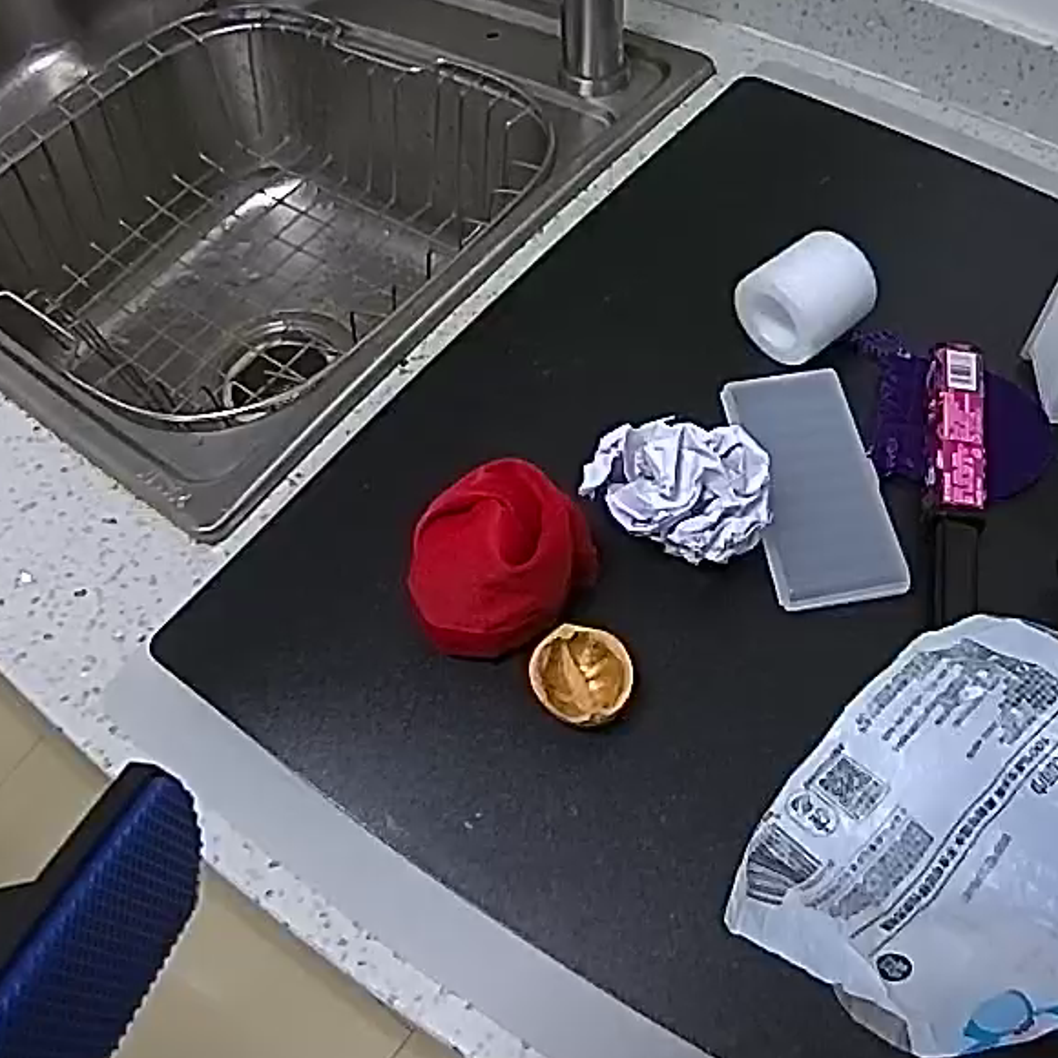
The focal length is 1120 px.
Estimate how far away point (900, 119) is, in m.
0.601
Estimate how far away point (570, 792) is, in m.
0.360
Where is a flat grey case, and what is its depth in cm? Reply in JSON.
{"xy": [816, 491], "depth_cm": 43.1}
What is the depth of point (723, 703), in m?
0.383
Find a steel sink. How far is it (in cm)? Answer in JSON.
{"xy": [186, 190], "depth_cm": 72.0}
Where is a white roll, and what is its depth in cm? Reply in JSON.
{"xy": [807, 294], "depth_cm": 45.4}
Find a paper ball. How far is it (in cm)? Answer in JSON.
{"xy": [683, 491], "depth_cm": 39.2}
